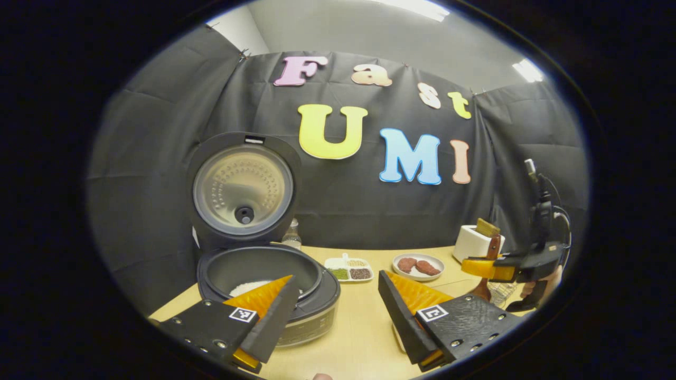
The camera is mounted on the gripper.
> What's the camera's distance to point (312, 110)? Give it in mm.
~796 mm
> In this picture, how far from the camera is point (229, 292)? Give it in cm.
~23.6 cm
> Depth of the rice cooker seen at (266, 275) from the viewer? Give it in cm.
~34.2 cm
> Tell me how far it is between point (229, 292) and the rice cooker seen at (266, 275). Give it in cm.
~11.7 cm
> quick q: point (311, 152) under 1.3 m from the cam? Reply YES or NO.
YES
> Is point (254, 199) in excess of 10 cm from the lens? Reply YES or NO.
YES
